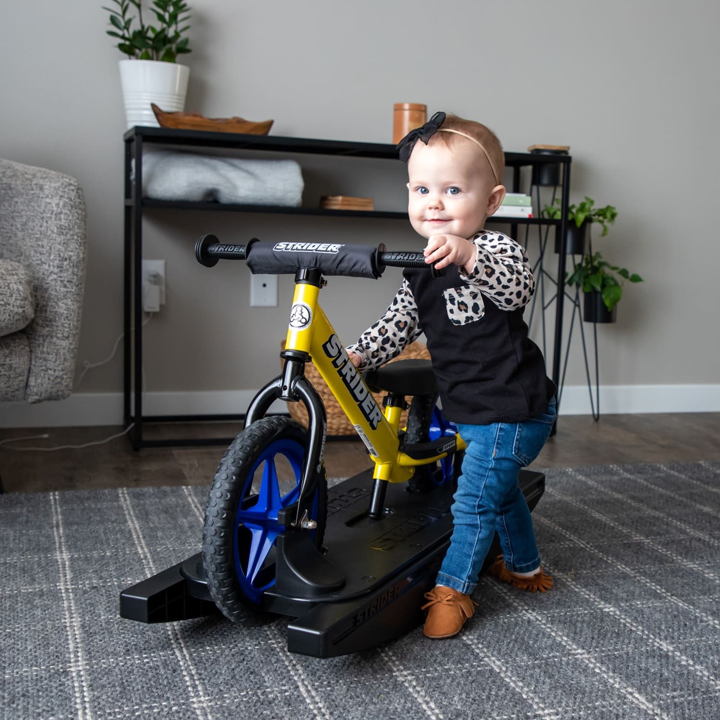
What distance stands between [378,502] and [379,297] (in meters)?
1.39

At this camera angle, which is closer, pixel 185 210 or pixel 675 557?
pixel 675 557

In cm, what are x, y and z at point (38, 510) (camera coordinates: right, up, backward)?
(-64, -30, -166)

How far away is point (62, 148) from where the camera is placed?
2328 mm

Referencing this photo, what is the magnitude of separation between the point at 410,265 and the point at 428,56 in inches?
69.4

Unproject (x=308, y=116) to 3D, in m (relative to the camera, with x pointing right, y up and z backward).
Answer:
(-0.16, 0.73, -2.52)

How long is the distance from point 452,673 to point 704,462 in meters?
1.39

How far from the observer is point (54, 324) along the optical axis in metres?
1.78

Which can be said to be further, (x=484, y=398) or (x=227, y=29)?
(x=227, y=29)

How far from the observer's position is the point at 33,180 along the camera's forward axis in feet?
6.08

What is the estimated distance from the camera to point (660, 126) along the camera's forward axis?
2.88 metres

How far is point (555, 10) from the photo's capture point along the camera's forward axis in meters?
2.70

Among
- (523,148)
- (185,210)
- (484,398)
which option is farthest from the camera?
(523,148)

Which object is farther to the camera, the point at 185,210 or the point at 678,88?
the point at 678,88

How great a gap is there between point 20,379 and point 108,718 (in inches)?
37.8

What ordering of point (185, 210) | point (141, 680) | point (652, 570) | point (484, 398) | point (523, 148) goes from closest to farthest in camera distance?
point (141, 680) < point (484, 398) < point (652, 570) < point (185, 210) < point (523, 148)

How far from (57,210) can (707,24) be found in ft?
7.49

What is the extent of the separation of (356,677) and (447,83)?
6.68 ft

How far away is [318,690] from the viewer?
1035 mm

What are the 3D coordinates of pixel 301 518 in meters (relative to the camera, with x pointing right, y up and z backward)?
(-0.08, -0.21, -1.12)

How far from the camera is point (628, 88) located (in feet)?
9.26

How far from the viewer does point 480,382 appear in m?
1.26

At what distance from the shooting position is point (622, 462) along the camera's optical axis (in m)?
2.24
